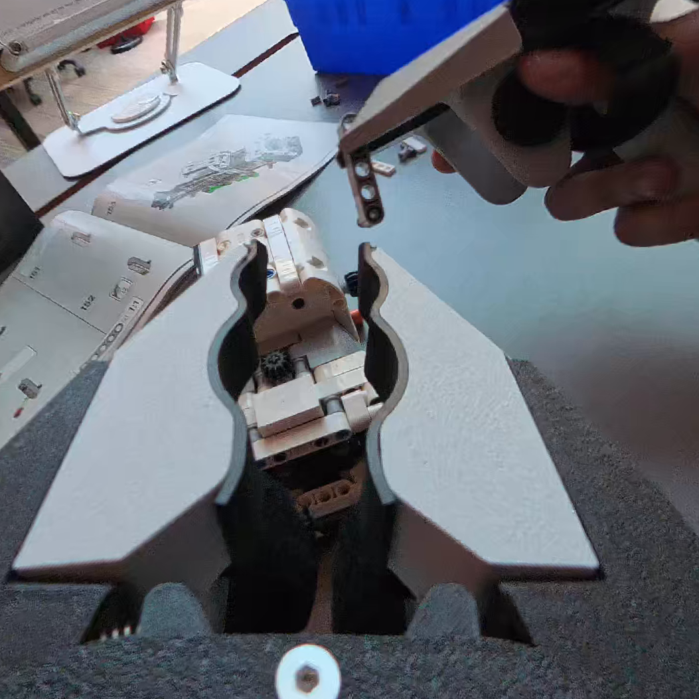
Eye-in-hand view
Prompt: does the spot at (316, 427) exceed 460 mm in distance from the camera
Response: No

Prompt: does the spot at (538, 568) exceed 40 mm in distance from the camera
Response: Yes

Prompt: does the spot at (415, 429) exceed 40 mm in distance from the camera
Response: Yes

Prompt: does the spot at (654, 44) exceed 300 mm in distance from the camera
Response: No

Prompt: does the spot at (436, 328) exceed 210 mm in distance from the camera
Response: No

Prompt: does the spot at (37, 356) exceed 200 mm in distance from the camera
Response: Yes

